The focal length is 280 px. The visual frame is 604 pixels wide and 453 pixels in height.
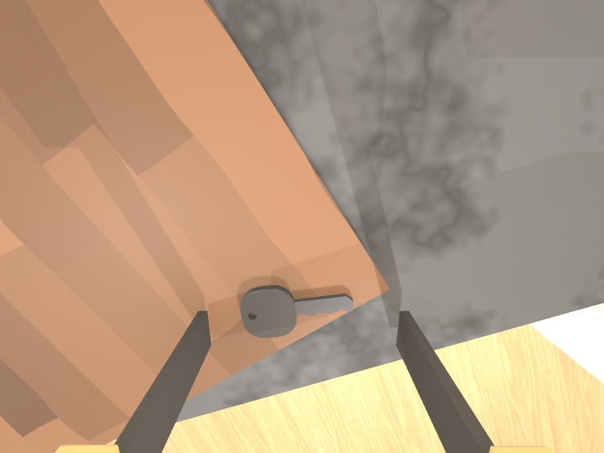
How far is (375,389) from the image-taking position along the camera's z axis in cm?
101.1

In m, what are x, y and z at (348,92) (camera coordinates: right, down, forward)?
(0.018, -0.052, 0.108)

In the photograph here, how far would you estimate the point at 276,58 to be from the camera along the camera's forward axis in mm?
106

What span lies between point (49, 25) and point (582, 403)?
5.252 feet

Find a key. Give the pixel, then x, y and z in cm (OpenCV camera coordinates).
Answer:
(283, 309), at (-0.8, 3.9, 12.9)

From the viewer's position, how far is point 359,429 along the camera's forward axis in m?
1.06

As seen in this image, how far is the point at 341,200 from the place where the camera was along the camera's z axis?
0.12 meters

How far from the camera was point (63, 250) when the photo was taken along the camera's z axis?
127mm

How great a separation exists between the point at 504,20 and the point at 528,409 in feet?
4.62

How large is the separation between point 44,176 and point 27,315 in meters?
0.07

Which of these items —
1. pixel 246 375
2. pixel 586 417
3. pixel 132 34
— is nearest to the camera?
pixel 132 34

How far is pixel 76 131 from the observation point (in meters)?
0.11

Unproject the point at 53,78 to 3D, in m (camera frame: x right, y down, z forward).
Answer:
(-0.096, -0.057, 0.107)

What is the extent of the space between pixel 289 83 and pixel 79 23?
80 mm

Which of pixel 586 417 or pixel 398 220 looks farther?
pixel 586 417

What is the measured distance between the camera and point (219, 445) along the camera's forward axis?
110.3 centimetres

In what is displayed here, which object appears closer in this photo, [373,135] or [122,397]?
[373,135]

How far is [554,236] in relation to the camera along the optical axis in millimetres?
122
